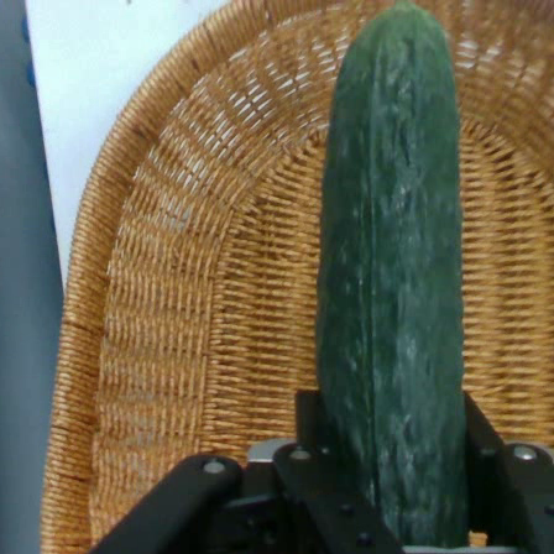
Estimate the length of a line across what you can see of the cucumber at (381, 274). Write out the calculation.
True size ≈ 2.9 cm
Opposite edges: (320, 276), (461, 273)
Size in the image = √((461 − 320)² + (276 − 273)²) = 141 px
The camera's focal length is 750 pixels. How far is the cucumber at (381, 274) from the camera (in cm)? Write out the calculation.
Depth = focal length × true size ÷ size in the image = 750 × 2.9 ÷ 141 = 15.4 cm
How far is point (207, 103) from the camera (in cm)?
36.6
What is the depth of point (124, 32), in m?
0.455
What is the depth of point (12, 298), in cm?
63.6
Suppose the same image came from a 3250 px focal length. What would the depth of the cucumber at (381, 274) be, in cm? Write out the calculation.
Depth = focal length × true size ÷ size in the image = 3250 × 2.9 ÷ 141 = 66.8 cm
